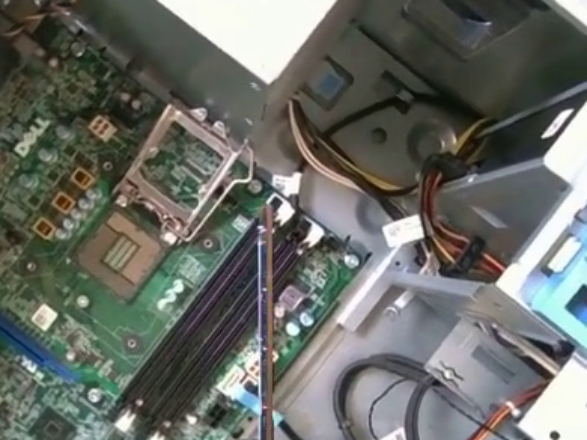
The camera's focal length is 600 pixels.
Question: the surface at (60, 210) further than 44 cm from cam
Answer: No.

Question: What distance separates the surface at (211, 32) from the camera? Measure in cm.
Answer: 21.3 cm.

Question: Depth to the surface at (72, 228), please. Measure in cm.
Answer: 34.1 cm.

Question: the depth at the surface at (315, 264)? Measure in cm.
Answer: 35.7 cm.

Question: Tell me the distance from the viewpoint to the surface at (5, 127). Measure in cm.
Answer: 34.1 cm.

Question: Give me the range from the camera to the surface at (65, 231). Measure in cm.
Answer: 34.1 cm.

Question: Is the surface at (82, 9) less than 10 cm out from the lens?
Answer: No.

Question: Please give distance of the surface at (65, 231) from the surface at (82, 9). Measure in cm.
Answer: 12.3 cm.

